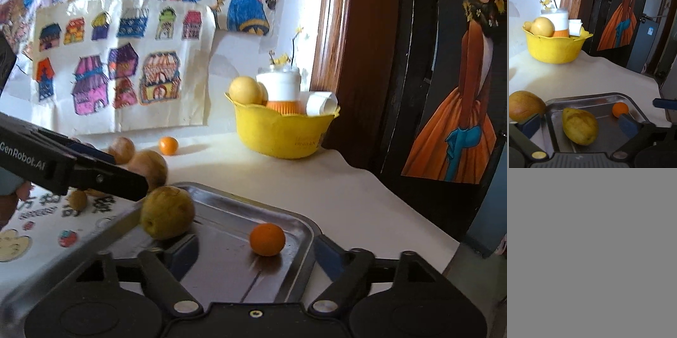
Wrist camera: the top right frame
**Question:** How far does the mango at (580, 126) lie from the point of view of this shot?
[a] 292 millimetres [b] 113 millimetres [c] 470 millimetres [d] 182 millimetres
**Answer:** d

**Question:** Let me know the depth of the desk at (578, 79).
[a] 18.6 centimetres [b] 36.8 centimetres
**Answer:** b

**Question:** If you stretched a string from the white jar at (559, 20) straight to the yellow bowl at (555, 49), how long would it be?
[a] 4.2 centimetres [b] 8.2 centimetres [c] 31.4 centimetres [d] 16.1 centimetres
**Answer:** b

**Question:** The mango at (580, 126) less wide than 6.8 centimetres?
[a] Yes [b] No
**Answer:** a

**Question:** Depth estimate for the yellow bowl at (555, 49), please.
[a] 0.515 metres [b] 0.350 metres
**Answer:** b

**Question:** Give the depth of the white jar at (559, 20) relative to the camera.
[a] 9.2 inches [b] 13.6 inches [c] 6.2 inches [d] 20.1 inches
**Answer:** b

